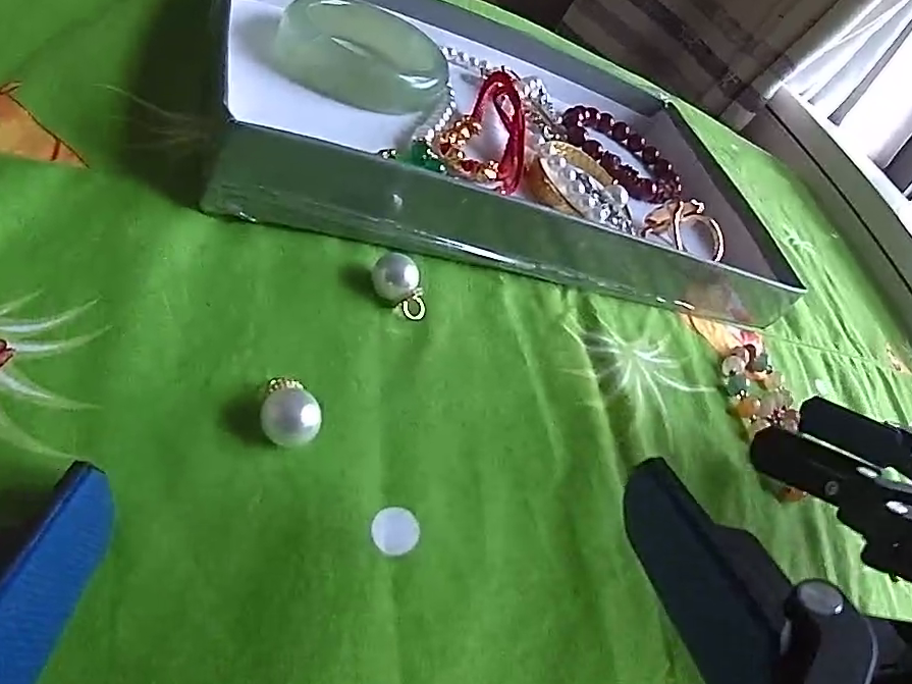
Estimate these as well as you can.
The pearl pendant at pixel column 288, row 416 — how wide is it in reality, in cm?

About 1.4 centimeters, judging by the image.

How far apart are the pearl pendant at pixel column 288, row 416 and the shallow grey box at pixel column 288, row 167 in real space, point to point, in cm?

6.9 centimeters or so.

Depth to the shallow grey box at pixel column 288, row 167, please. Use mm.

Approximately 167 millimeters.

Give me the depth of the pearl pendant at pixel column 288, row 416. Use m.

About 0.136 meters from the camera.

